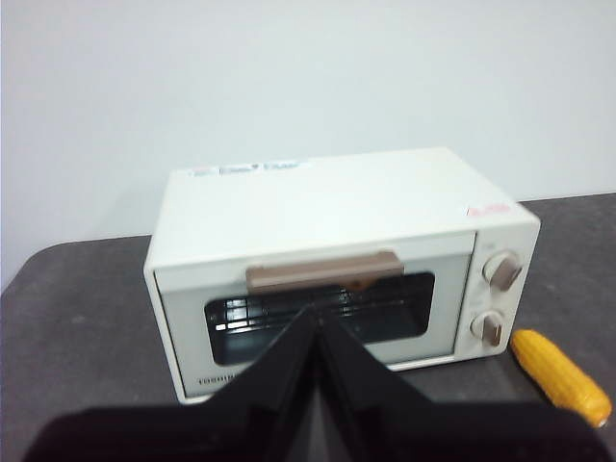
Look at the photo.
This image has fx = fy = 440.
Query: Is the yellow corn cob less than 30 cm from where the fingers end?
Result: no
